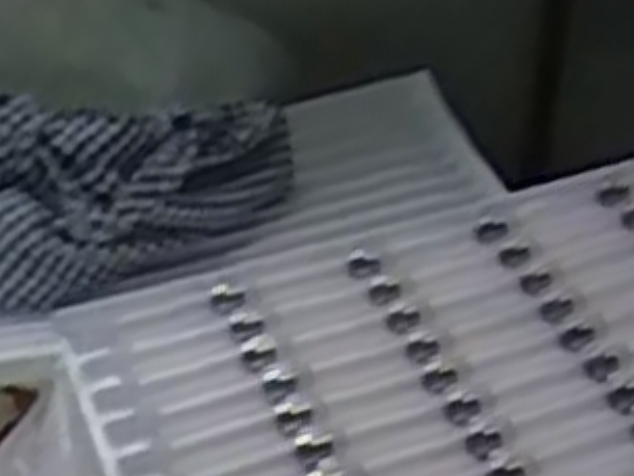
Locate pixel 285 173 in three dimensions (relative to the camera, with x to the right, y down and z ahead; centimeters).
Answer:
(-2.3, -4.8, 116.7)

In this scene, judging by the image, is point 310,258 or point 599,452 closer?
point 599,452

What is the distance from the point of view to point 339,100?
1.244 metres

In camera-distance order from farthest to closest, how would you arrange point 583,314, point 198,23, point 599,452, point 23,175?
point 198,23 → point 23,175 → point 583,314 → point 599,452

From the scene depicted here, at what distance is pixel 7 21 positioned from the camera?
49.23 inches

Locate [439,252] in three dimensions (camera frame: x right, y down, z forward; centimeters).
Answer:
(7.3, 0.9, 91.5)

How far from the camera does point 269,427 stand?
0.802 meters

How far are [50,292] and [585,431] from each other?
0.437 metres

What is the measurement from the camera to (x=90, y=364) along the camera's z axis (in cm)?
84.9

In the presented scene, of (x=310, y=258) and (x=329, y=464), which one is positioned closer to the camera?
(x=329, y=464)

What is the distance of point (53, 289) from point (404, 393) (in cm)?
34.3

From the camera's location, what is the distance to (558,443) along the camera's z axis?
77.5 centimetres

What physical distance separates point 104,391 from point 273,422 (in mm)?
96

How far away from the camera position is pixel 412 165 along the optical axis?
1211 millimetres

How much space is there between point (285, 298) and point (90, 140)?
245mm

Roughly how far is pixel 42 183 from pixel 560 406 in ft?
1.381

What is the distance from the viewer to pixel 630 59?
1185 millimetres

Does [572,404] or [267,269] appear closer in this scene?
[572,404]

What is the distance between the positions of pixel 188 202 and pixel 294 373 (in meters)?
0.318

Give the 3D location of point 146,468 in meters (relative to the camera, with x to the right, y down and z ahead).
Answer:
(-0.088, 0.119, 0.791)

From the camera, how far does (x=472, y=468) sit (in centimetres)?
77.2

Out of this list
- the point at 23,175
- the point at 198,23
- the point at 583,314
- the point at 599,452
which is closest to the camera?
the point at 599,452

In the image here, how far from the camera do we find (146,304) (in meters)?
0.898
